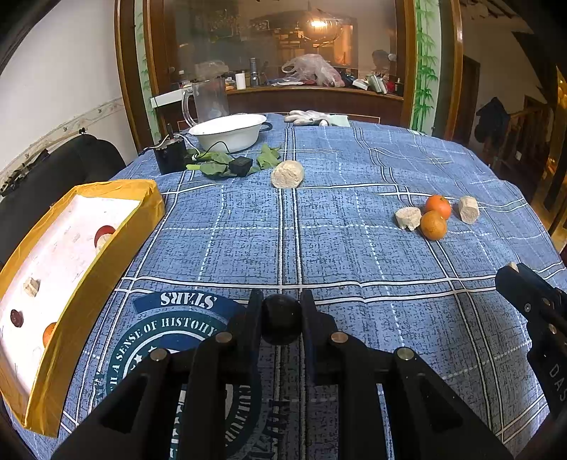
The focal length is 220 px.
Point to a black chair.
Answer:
[53,177]

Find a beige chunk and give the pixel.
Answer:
(31,286)

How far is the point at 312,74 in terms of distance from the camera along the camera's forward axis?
727mm

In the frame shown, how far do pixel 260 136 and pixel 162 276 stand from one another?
14.45 inches

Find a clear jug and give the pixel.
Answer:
(209, 101)

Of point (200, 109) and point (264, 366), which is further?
point (200, 109)

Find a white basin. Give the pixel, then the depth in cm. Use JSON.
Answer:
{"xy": [229, 132], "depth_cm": 32.3}

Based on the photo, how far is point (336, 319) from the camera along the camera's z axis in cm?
14.3

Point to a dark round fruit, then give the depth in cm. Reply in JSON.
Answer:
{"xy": [282, 320], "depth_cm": 10.2}

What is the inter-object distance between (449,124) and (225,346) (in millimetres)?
1165

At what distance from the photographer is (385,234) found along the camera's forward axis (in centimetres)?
20.3

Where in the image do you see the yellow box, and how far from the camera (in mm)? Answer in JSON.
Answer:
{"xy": [121, 252], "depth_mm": 170}

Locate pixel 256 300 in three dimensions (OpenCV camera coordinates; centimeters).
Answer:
(-1.2, 2.9, 10.3)

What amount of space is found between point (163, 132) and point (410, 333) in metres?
1.324

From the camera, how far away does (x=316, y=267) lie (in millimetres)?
178

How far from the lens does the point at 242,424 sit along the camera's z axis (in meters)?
0.092

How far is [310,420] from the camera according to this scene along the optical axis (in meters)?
0.093

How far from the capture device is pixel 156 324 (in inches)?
5.51

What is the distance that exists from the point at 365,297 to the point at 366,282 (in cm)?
1.4

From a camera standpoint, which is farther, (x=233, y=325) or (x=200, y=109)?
(x=200, y=109)

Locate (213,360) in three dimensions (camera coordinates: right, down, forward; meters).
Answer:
(-0.022, 0.040, 0.061)

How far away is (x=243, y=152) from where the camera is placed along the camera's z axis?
37.6cm

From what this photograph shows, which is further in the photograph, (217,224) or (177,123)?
(177,123)
